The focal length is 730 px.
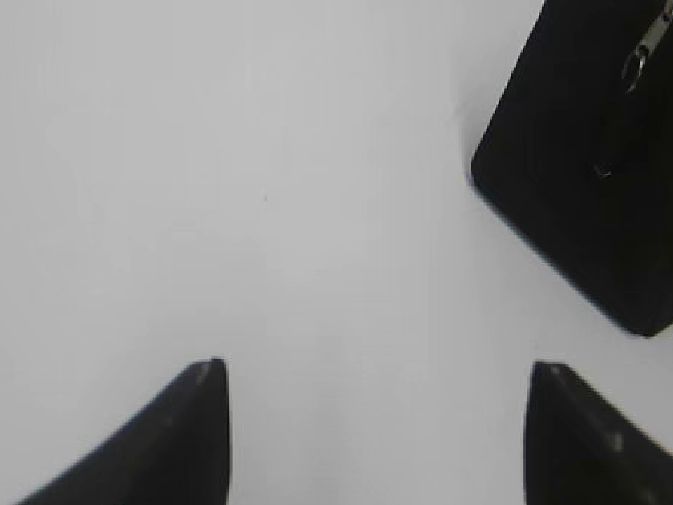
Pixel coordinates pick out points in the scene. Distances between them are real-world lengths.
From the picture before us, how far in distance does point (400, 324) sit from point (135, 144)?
0.720ft

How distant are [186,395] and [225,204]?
35.9cm

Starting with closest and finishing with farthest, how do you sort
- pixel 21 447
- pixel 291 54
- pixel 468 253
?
pixel 21 447 → pixel 468 253 → pixel 291 54

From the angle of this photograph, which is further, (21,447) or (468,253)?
(468,253)

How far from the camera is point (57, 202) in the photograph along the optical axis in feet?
1.480

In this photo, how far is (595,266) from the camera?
40.1cm

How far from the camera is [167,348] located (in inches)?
15.24

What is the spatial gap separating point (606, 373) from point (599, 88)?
0.150 meters

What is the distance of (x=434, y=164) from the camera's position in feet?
1.606

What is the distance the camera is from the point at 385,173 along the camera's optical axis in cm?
48.2

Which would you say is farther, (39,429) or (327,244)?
(327,244)

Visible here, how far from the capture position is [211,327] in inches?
15.61

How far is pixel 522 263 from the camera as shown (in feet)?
1.425

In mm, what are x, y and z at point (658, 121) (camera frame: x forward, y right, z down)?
(331, 149, -61)

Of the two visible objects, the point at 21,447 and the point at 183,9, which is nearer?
the point at 21,447

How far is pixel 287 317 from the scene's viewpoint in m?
0.403

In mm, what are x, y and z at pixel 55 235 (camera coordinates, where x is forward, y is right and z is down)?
(434, -163, -10)

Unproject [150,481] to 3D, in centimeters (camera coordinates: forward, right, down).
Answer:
(8.6, -2.1, 2.6)

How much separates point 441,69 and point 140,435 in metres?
0.509

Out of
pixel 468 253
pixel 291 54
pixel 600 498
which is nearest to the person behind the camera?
pixel 600 498

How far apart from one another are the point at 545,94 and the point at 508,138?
4.4 cm

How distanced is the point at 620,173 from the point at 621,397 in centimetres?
11.6

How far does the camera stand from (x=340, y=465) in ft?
1.143
